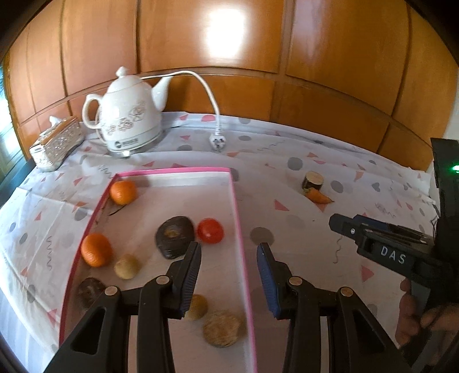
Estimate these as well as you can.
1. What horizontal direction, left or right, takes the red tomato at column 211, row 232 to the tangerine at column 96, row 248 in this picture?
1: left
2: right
1
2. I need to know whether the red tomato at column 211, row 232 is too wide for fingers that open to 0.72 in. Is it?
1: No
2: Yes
2
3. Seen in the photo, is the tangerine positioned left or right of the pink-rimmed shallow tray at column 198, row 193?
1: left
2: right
1
